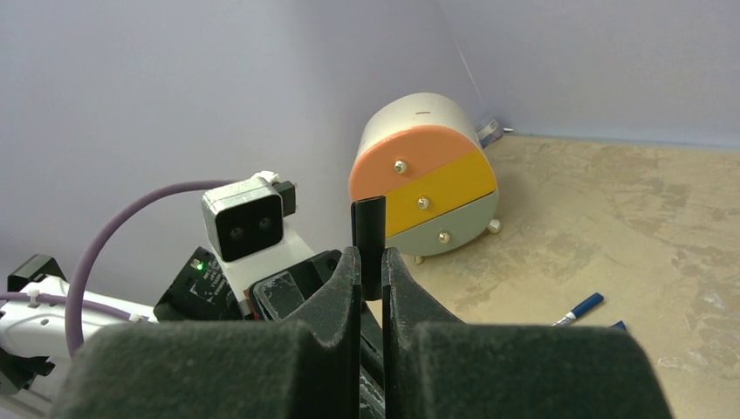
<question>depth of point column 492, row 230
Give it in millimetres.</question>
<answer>658</answer>
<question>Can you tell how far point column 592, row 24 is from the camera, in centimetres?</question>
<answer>58.3</answer>
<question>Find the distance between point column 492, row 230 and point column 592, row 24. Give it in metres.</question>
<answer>0.359</answer>
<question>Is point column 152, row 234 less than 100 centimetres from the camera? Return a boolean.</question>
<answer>true</answer>
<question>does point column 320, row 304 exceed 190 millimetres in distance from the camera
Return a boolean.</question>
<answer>false</answer>
